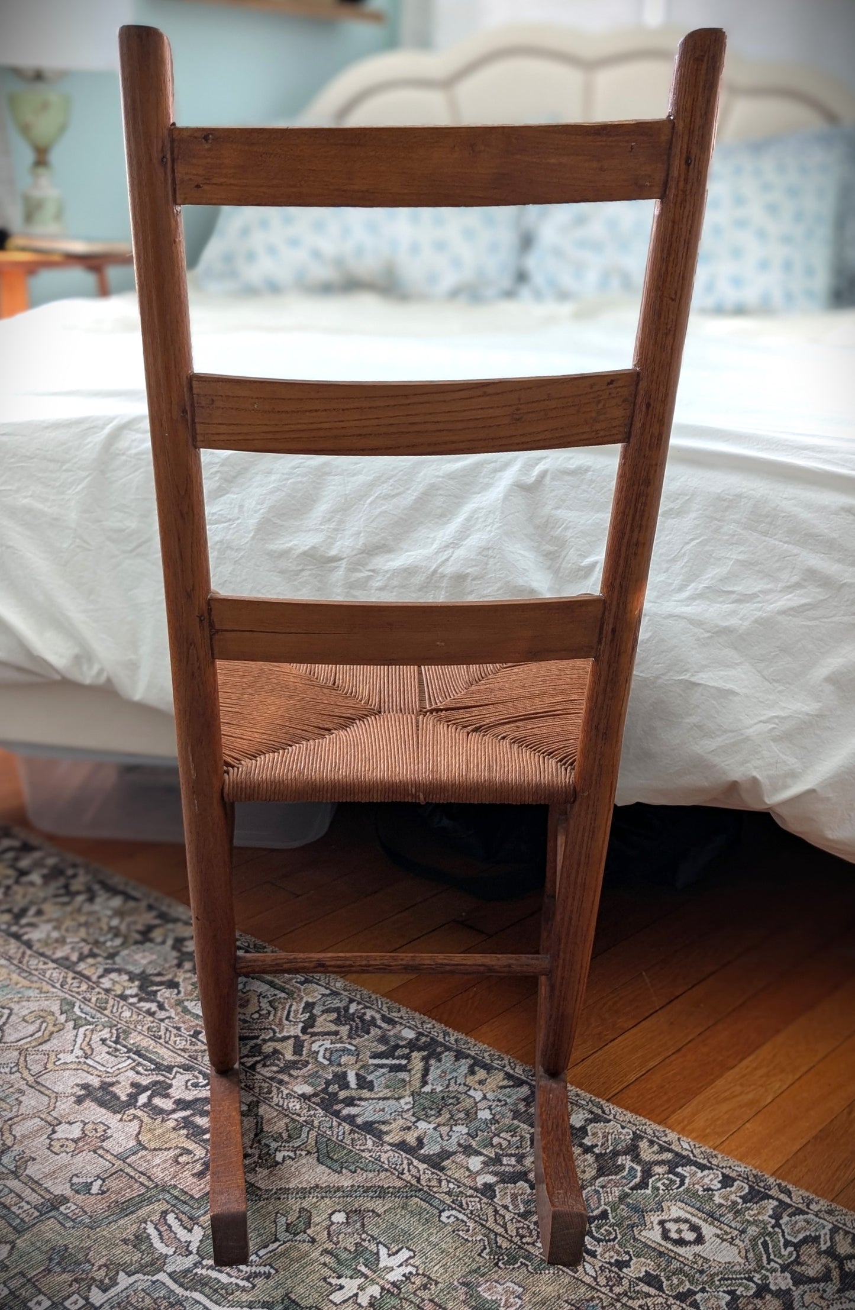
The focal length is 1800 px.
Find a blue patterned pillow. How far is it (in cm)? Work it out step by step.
Position in the image: (736, 239)
Opposite edges: (524, 267), (841, 207)
Apparent size = sqrt((841 - 524)**2 + (267 - 207)**2) = 323 px
True size ~ 60.8 cm
Distance from the camera = focal length * true size / apparent size = 1800 * 60.8 / 323 = 338.8 cm
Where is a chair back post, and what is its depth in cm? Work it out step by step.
Position in the image: (634, 516)
Opposite edges: (555, 1067), (705, 29)
Apparent size = sqrt((705 - 555)**2 + (1067 - 29)**2) = 1049 px
True size ~ 92.7 cm
Distance from the camera = focal length * true size / apparent size = 1800 * 92.7 / 1049 = 159.1 cm
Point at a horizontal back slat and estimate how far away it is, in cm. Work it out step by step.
Position in the image: (419, 163)
Opposite edges: (176, 167), (667, 159)
Apparent size = sqrt((667 - 176)**2 + (167 - 159)**2) = 491 px
True size ~ 39.9 cm
Distance from the camera = focal length * true size / apparent size = 1800 * 39.9 / 491 = 146.3 cm
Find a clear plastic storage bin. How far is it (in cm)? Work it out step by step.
Position in the image: (148, 804)
Opposite edges: (22, 786), (326, 828)
Apparent size = sqrt((326 - 22)**2 + (828 - 786)**2) = 307 px
True size ~ 43.0 cm
Distance from the camera = focal length * true size / apparent size = 1800 * 43.0 / 307 = 252.1 cm
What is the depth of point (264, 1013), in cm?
205.1
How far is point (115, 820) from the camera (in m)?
2.513
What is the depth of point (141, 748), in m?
2.278
